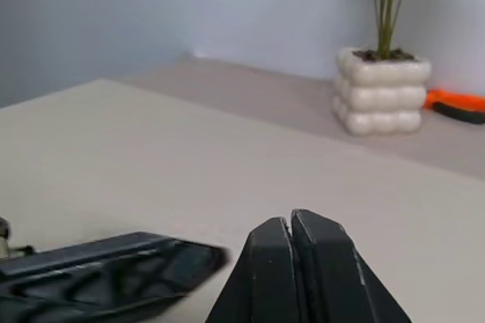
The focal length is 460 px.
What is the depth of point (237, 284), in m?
0.07
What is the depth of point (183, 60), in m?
0.78
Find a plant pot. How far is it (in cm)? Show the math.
Position in the image: (379, 95)
Edges: (335, 88), (424, 102)
Apparent size = √((424 − 335)² + (102 − 88)²) = 90 px
Physical size ≈ 9.9 cm
Distance from the camera = focal length × physical size ÷ apparent size = 460 × 9.9 ÷ 90 = 50.6 cm
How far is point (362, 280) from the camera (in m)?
0.07
